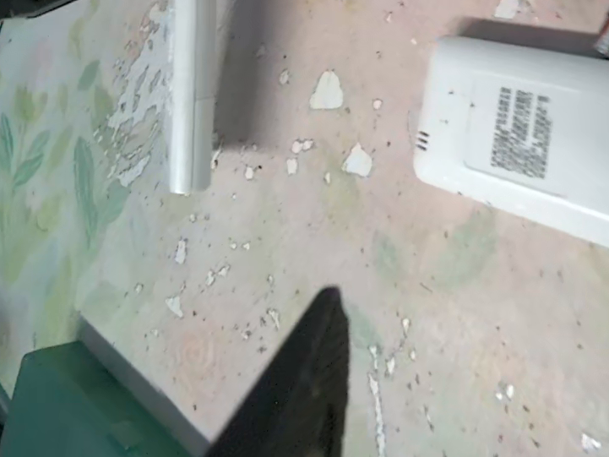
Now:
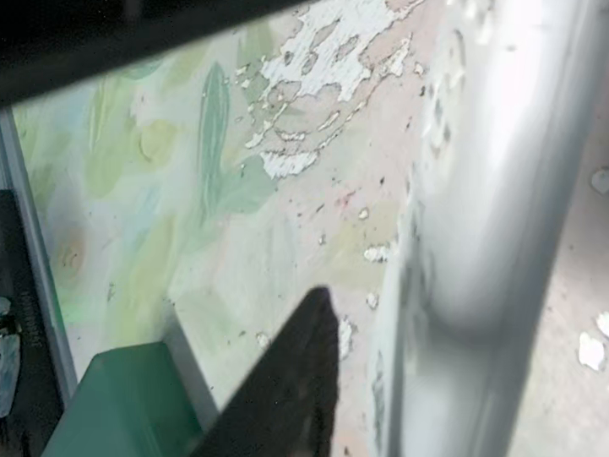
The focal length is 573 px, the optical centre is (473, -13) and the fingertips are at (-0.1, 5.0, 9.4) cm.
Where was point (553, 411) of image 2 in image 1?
[279, 208]
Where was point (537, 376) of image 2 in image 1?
[271, 194]
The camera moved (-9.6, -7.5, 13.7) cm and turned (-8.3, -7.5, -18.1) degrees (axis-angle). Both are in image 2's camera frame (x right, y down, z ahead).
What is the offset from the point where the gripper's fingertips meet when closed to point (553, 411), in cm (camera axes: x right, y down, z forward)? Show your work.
Same point in image 1: (279, 208)
Lens distortion: small
Without the rotation = (279, 208) rotated by (8.3, 7.5, 18.1) degrees = (322, 58)
Parallax in y = 58 - 411 = -353 px
Pixels from centre = 58 - (-13) = 71 px
Depth = (focal length × move down - pixels from centre × move ahead) / parallax = (573 × (-7.5) - 71 × 13.7) / (-353) = (-4297.5 - 972.7) / (-353) = -5270.2 / (-353) = 14.9 cm
Right of the camera ≈ 2.0 cm
Down from the camera ≈ 10.3 cm
Offset = (right, down, depth) - fingertips = (2.0, 10.3, 14.9) - (-0.1, 5.0, 9.4) = (2.1, 5.3, 5.5) cm
Between the fingers? no
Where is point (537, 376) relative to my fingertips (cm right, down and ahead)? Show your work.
Same point in image 1: (271, 194)
Lens distortion: small
Without the rotation = (271, 194) rotated by (8.3, 7.5, 18.1) degrees = (319, 44)
Parallax in y = 44 - 376 = -332 px
Pixels from centre = 44 - (-13) = 57 px
Depth = (focal length × move down - pixels from centre × move ahead) / parallax = (573 × (-7.5) - 57 × 13.7) / (-332) = (-4297.5 - 780.9) / (-332) = -5078.4 / (-332) = 15.3 cm
Right of the camera ≈ 1.7 cm
Down from the camera ≈ 9.7 cm
Offset = (right, down, depth) - fingertips = (1.7, 9.7, 15.3) - (-0.1, 5.0, 9.4) = (1.8, 4.7, 5.9) cm
Between the fingers? no
